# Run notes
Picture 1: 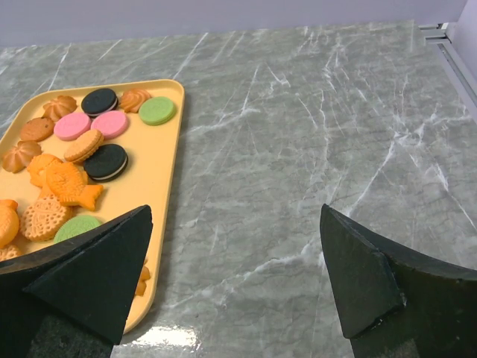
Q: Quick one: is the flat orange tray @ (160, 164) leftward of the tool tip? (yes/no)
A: Yes
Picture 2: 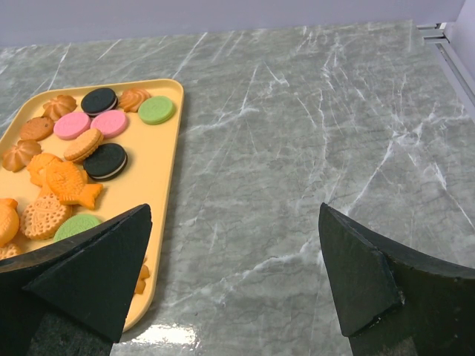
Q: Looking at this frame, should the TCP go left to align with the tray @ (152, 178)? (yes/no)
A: Yes
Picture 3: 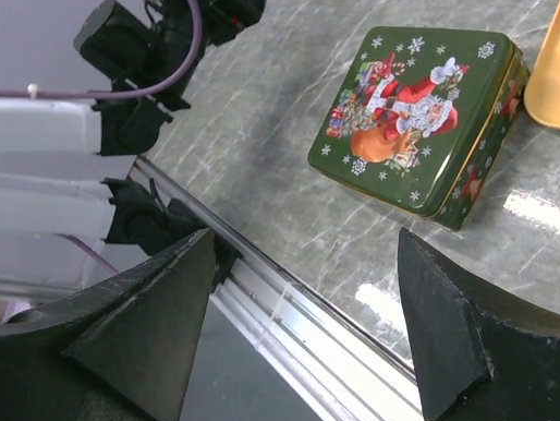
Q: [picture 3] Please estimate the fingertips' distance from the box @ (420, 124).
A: Roughly 26.1 cm
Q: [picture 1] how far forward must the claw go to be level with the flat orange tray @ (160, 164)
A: Roughly 13.2 cm
